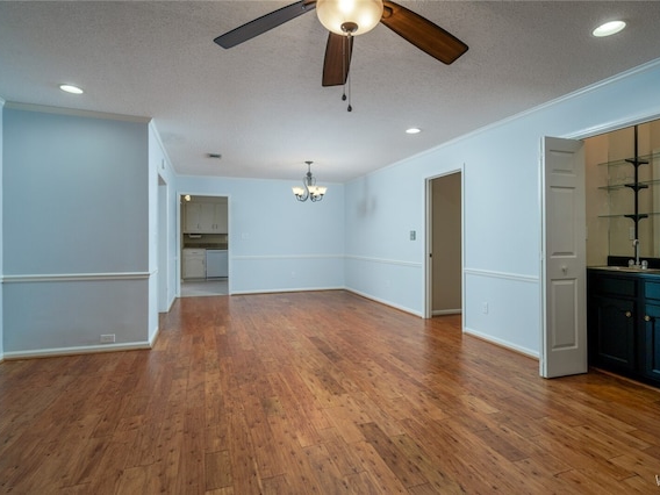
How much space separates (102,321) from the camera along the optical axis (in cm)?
392

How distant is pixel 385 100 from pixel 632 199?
2652 millimetres

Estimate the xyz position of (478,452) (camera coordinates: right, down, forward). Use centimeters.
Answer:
(83, 114, 203)

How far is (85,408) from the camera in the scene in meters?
2.64

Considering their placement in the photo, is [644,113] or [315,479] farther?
[644,113]

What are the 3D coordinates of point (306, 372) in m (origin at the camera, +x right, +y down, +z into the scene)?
(-0.21, 1.12, 3.30)

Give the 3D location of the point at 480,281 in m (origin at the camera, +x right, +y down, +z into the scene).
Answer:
(1.82, 0.41, 4.39)

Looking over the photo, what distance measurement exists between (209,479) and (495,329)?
339 centimetres

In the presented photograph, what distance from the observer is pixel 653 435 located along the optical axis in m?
2.16

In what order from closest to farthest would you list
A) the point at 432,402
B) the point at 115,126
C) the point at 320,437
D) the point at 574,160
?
the point at 320,437, the point at 432,402, the point at 574,160, the point at 115,126

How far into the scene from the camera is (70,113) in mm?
3718

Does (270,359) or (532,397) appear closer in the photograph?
(532,397)

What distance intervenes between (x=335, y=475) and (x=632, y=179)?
3.86 m

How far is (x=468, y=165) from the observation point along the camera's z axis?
454 cm

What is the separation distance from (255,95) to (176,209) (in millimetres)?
4689

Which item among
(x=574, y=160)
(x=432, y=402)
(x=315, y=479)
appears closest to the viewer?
(x=315, y=479)

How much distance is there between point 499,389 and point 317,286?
18.9 feet

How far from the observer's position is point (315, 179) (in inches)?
295

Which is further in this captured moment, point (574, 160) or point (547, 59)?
point (574, 160)

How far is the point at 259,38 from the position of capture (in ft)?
7.68

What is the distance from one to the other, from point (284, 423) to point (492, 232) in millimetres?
3113

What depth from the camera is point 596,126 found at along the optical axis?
9.96 ft

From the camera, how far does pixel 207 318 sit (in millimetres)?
5536
